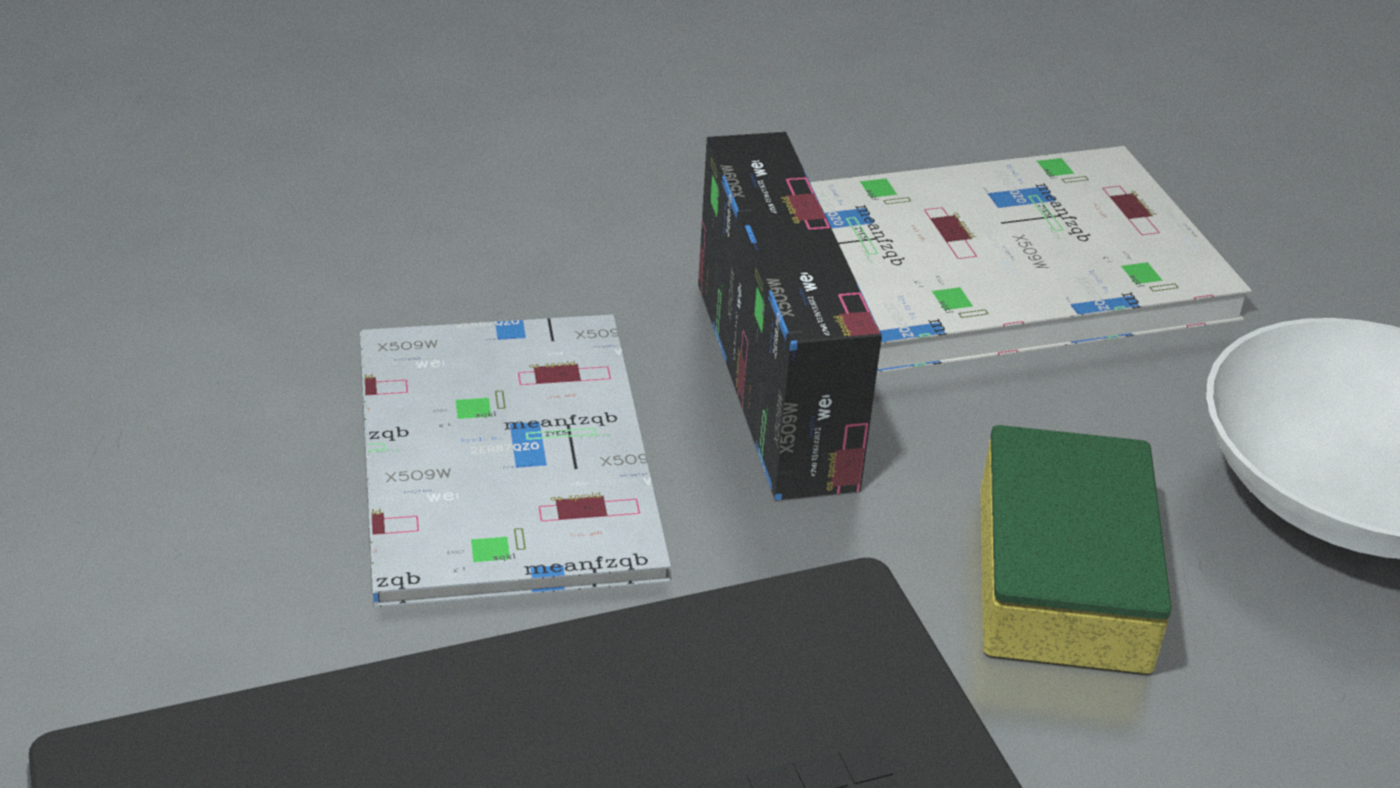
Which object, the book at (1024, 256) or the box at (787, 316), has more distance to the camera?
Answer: the book
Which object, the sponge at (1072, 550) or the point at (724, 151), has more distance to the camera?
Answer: the point at (724, 151)
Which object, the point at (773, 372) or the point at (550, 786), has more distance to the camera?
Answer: the point at (773, 372)
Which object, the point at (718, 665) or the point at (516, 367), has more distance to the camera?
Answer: the point at (516, 367)
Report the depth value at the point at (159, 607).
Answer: 77.7 centimetres
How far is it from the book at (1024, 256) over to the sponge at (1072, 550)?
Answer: 24.8 centimetres
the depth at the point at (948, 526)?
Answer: 84.1 centimetres
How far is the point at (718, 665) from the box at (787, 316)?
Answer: 15.6 centimetres
